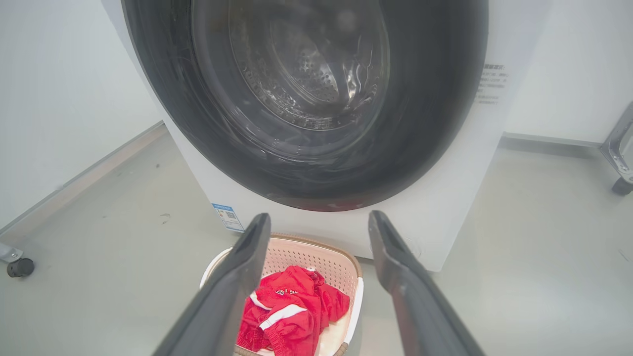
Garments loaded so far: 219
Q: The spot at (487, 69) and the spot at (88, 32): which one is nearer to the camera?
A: spot at (487, 69)
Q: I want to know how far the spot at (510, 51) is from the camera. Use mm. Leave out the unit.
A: 232
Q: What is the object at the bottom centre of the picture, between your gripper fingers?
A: It is a basket with red and white cloth inside.
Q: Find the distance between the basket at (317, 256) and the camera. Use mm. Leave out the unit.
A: 498
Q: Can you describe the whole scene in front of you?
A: A white front-loading machine with a big dark round opening stands on a pale grey floor against light walls. Below it sits a basket holding red and white fabric, and the two dark fingers of the gripper reach in from the bottom of the view.
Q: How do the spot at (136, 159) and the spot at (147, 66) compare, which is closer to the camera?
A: spot at (147, 66)
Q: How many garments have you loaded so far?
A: I have loaded 219 garments so far.
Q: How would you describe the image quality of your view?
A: Bright but hazy, with low contrast.
